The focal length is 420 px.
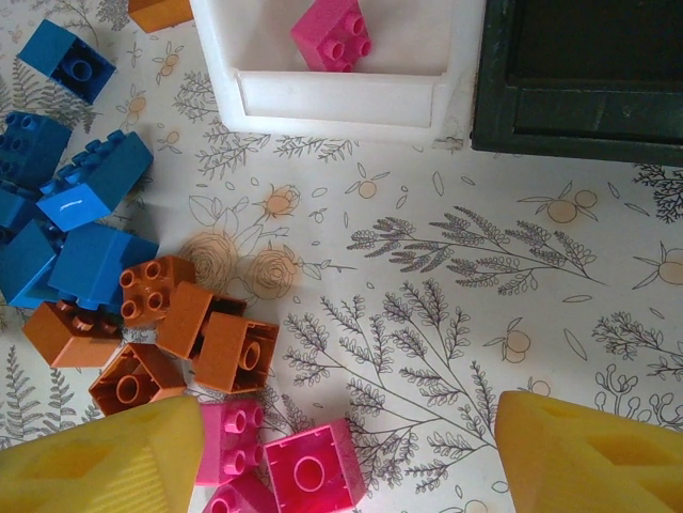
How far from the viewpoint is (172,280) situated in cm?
20.8

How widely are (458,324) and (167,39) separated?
26.4cm

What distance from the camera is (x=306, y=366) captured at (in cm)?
19.8

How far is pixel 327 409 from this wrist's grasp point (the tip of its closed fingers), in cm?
10.4

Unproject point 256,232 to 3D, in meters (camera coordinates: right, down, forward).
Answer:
(-0.047, -0.013, 0.224)

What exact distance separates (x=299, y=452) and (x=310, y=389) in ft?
0.10

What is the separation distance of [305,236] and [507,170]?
0.336ft

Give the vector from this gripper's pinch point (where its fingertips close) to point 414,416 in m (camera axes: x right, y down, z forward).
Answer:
(0.029, 0.033, 0.086)

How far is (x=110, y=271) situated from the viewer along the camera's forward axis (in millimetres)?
213

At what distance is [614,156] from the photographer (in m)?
0.16

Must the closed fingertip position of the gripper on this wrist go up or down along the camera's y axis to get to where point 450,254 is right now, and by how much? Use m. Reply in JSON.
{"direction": "up", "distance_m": 0.036}

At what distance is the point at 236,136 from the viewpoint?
243 mm

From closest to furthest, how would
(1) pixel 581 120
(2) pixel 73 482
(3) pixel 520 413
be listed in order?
1. (2) pixel 73 482
2. (3) pixel 520 413
3. (1) pixel 581 120

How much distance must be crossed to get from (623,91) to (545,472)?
132 mm

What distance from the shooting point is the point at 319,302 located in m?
0.20

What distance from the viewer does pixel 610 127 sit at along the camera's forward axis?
0.490ft

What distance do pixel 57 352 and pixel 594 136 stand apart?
0.26 meters

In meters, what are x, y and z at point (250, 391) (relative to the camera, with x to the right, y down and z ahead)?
(-0.043, 0.061, 0.189)

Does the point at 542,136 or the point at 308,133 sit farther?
the point at 308,133

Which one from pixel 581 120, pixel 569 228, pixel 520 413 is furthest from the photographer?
pixel 569 228

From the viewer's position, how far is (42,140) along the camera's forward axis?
268mm

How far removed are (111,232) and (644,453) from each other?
0.741 feet

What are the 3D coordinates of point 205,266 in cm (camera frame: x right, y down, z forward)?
(-7.6, 0.6, 22.8)

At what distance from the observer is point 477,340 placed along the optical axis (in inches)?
7.06

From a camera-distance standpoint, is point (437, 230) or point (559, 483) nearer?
point (559, 483)

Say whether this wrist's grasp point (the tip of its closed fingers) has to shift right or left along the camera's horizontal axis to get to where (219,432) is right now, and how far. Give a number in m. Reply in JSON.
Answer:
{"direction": "left", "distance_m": 0.053}

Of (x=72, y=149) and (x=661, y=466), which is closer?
(x=661, y=466)
